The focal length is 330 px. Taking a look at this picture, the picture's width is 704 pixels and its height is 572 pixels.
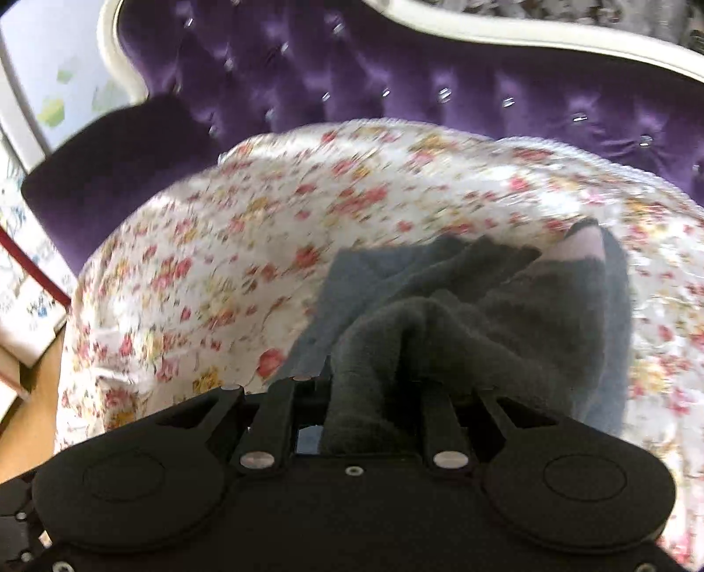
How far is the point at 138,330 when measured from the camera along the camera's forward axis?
27.4 centimetres

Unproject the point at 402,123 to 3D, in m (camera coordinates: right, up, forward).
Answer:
(0.062, 0.221, 0.397)

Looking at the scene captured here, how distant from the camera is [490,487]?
47 mm

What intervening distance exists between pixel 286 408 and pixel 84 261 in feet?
1.734

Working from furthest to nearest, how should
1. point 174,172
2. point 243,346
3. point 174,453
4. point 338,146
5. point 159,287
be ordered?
point 174,172
point 338,146
point 159,287
point 243,346
point 174,453

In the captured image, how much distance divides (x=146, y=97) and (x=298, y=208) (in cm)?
42.1

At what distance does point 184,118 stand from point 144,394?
470 mm

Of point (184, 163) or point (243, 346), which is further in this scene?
point (184, 163)

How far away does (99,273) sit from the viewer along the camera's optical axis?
1.128 feet

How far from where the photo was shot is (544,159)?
1.018ft

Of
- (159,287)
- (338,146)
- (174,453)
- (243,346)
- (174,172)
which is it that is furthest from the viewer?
(174,172)

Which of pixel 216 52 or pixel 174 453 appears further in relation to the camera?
pixel 216 52

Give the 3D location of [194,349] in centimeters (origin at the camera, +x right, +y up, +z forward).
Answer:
(-13.2, -4.9, 24.3)

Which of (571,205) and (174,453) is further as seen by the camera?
(571,205)

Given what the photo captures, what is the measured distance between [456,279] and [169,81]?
1.866 ft

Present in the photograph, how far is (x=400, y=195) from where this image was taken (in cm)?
31.6

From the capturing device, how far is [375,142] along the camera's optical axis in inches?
14.38

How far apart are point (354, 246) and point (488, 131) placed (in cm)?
27.4

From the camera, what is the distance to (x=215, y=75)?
43.3cm

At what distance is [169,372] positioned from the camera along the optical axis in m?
0.235

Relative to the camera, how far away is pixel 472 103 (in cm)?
37.3

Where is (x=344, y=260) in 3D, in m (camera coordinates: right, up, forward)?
(-0.009, 0.022, 0.248)

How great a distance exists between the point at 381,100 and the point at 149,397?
47.2 centimetres
